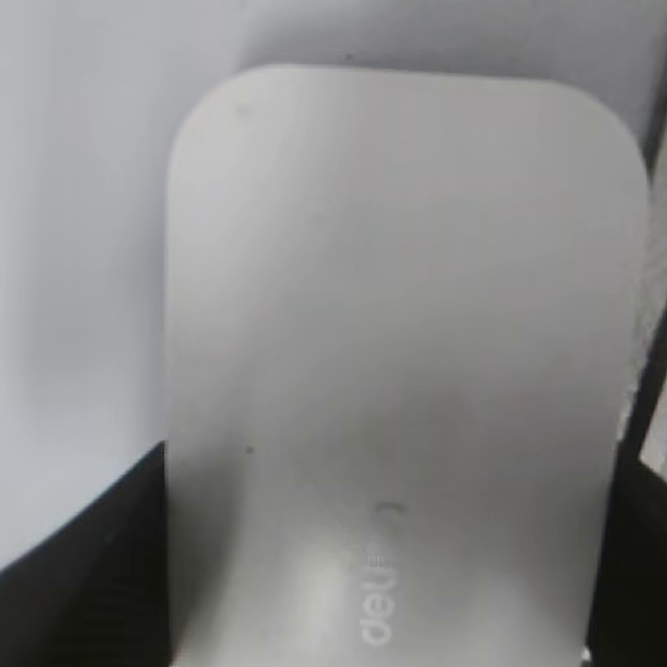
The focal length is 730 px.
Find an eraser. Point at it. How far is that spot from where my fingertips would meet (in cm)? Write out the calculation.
Where the fingertips would meet: pixel (379, 484), depth ≈ 12.1 cm
Eraser: pixel (399, 343), depth ≈ 9.3 cm
Ahead = object depth - fingertip depth = 9.3 - 12.1 = -2.8 cm
Right of the fingertips ≈ 0.3 cm
Down from the fingertips ≈ -2.4 cm
Total distance = √(ahead² + right² + down²) = √((-2.8)² + 0.3² + (-2.4)²) = 3.7 cm
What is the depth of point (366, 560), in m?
0.10
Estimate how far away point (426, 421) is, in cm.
9.5
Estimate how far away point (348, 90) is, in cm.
8.8
